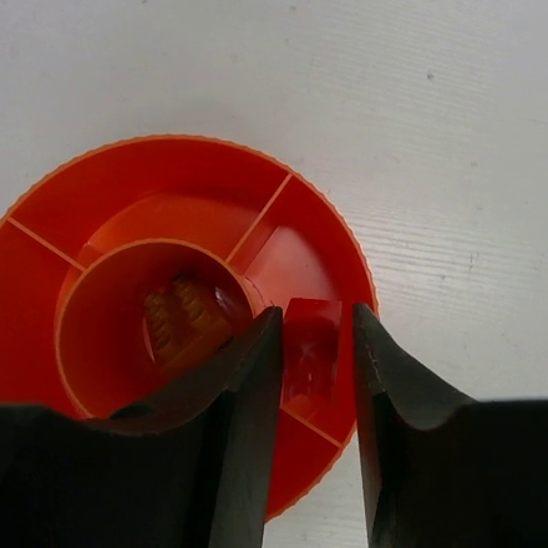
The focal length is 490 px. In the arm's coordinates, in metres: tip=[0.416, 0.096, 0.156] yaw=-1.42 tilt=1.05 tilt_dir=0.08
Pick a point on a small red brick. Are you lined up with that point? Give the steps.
Small red brick: at (311, 355)
Spot straight below the gripper: (317, 316)
Offset right in the picture: about -0.002 m
Offset up in the picture: about -0.011 m
Picture right, in the arm's axes = (cos(yaw), sin(yaw)) = (cos(-1.42), sin(-1.42)) = (0.150, -0.989)
Picture up, in the arm's axes = (-sin(yaw), cos(yaw)) = (0.989, 0.150)
Move = offset right * picture right + offset up * picture up = -0.002 * (0.150, -0.989) + (-0.011) * (0.989, 0.150) = (-0.011, 0.000) m
Target = tip + move = (0.416, 0.096) + (-0.011, 0.000) = (0.405, 0.096) m
Distance to move = sqrt((-0.011)^2 + 0.000^2) = 0.011 m
Lined up (within 0.02 m)? 0.011 < 0.02, so yes
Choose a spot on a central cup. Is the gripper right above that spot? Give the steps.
Central cup: at (102, 336)
Spot straight below the gripper: (317, 316)
Offset right in the picture: about -0.074 m
Offset up in the picture: about -0.005 m
Picture right, in the arm's axes = (cos(yaw), sin(yaw)) = (cos(-1.42), sin(-1.42)) = (0.150, -0.989)
Picture up, in the arm's axes = (-sin(yaw), cos(yaw)) = (0.989, 0.150)
Move = offset right * picture right + offset up * picture up = -0.074 * (0.150, -0.989) + (-0.005) * (0.989, 0.150) = (-0.016, 0.072) m
Target = tip + move = (0.416, 0.096) + (-0.016, 0.072) = (0.400, 0.168) m
Distance to move = sqrt((-0.016)^2 + 0.072^2) = 0.074 m
Lined up (within 0.02 m)? 0.074 >= 0.02, so no
